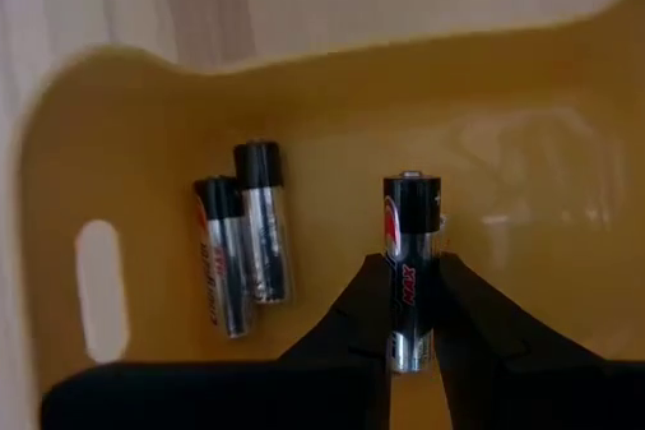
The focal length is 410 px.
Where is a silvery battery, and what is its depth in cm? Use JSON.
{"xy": [256, 155], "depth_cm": 12.6}
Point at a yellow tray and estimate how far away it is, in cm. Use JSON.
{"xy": [581, 123], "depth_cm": 12.5}
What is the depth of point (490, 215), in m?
0.129
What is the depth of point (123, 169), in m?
0.105
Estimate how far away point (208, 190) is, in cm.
12.6
